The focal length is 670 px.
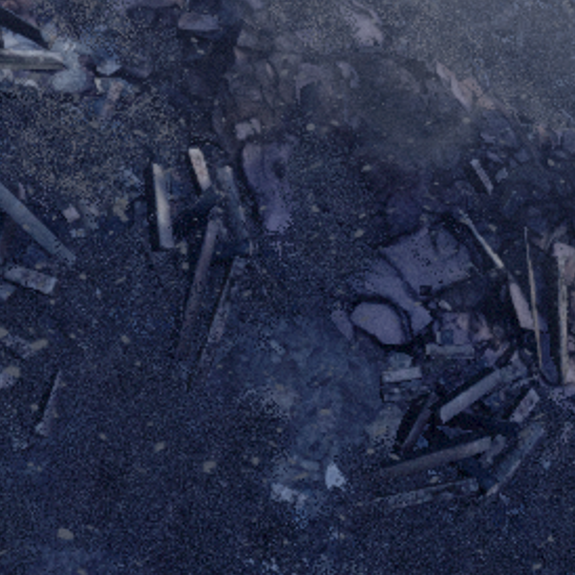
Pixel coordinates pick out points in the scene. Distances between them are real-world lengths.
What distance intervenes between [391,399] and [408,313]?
114 cm

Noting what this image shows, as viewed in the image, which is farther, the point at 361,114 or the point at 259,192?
the point at 361,114

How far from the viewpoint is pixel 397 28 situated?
35.6 ft

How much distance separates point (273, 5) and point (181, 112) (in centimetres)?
248

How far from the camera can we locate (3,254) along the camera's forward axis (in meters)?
6.80

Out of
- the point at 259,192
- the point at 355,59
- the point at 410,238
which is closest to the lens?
the point at 259,192

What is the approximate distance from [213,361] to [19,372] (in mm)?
2021

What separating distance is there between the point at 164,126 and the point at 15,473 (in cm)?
425

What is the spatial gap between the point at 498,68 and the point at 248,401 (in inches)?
289

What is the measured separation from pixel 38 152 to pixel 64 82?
1243 mm

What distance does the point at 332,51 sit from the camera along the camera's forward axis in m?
9.94

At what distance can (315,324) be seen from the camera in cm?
825

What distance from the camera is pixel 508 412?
8.22m

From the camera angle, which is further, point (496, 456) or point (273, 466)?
point (496, 456)

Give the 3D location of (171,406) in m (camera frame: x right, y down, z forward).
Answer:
(-1.20, 1.24, 6.96)

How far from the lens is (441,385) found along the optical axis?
8.37 meters

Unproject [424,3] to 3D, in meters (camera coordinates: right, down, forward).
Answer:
(2.33, -4.75, 11.43)

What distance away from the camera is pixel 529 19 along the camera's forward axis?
12.2 metres

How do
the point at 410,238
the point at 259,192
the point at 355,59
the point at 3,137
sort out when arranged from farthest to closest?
the point at 355,59 > the point at 410,238 > the point at 259,192 > the point at 3,137

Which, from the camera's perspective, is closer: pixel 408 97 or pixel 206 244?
pixel 206 244

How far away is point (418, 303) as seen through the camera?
28.5ft

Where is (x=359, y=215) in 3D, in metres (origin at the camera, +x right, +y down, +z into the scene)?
(0.97, -0.94, 8.91)

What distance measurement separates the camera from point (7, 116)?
7778 millimetres
